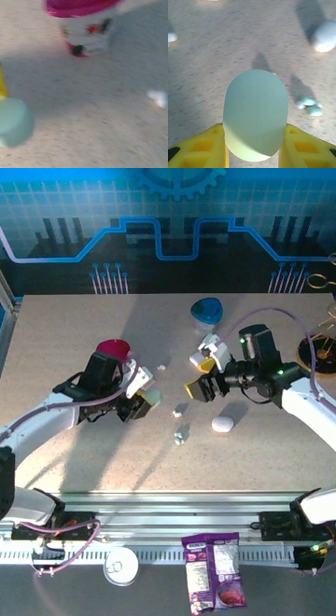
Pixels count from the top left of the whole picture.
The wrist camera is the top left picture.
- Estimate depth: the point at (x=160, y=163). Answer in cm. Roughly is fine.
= 30
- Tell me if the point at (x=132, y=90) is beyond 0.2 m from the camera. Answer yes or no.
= Yes
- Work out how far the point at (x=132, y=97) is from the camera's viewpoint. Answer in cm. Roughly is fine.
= 35
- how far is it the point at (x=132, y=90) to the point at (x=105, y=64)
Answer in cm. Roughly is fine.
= 6
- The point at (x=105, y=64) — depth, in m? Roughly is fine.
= 0.38
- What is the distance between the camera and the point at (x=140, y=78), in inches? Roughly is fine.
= 14
